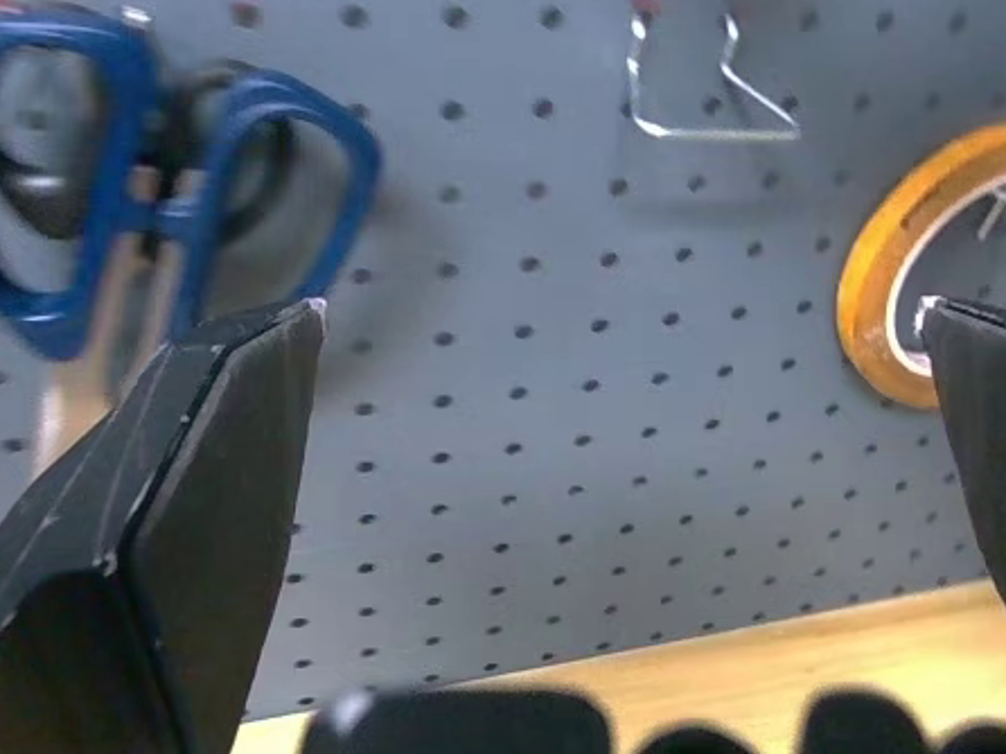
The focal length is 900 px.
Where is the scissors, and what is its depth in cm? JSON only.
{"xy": [179, 163], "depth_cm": 18.7}
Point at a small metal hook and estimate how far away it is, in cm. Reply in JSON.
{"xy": [646, 123], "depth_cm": 24.3}
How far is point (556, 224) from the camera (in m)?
0.255
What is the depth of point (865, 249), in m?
0.282
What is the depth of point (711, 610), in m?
0.383
